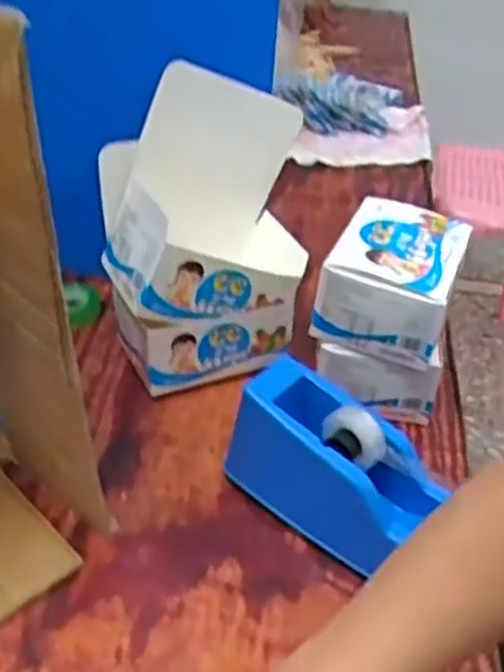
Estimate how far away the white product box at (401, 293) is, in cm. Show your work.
Opposite edges: (410, 204), (366, 351)
Actual size ≈ 13.6 cm
Size in the image = √((410 − 366)² + (351 − 204)²) = 153 px
Focal length ≈ 790 px
Distance from the camera = focal length × actual size / size in the image = 790 × 13.6 / 153 = 70.2 cm
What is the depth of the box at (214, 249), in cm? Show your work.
Opposite edges: (185, 60), (196, 386)
Actual size ≈ 29.9 cm
Size in the image = √((196 − 185)² + (386 − 60)²) = 326 px
Distance from the camera = focal length × actual size / size in the image = 790 × 29.9 / 326 = 72.5 cm
